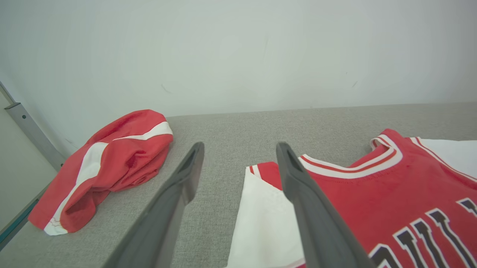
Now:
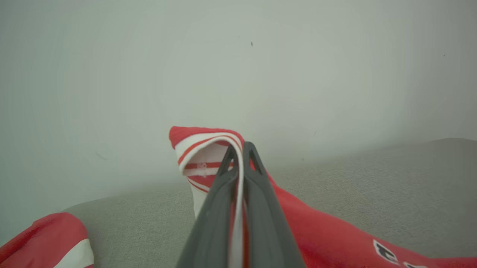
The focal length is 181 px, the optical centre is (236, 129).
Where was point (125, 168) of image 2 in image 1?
[184, 100]
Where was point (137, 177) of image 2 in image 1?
[192, 109]
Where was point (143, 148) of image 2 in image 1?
[199, 84]
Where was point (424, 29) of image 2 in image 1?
out of view
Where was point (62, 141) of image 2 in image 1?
[140, 72]
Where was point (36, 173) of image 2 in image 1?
[118, 98]
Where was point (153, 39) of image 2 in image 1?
out of view
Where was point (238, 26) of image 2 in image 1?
out of view
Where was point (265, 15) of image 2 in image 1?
out of view
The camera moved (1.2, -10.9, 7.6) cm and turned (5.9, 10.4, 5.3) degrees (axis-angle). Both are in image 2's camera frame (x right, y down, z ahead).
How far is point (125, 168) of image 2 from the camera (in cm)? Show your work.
Same point in image 1: (184, 100)
Lens distortion: small
With the camera's turn undone = (184, 100) rotated by (-5.9, -10.4, -5.3) degrees = (145, 124)
Disparity in y = 124 - 168 = -44 px
Pixels from centre = 124 - 129 = -5 px
Depth = (focal length * move down - pixels from centre * move ahead) / disparity = (181 * (-10.9) - (-5) * 7.6) / (-44) = (-1972.9 - (-38)) / (-44) = -1934.9 / (-44) = 44.0 cm
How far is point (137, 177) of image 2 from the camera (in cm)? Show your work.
Same point in image 1: (192, 109)
Lens distortion: small
With the camera's turn undone = (192, 109) rotated by (-5.9, -10.4, -5.3) degrees = (155, 133)
Disparity in y = 133 - 177 = -44 px
Pixels from centre = 133 - 129 = 4 px
Depth = (focal length * move down - pixels from centre * move ahead) / disparity = (181 * (-10.9) - 4 * 7.6) / (-44) = (-1972.9 - 30.4) / (-44) = -2003.3 / (-44) = 45.5 cm
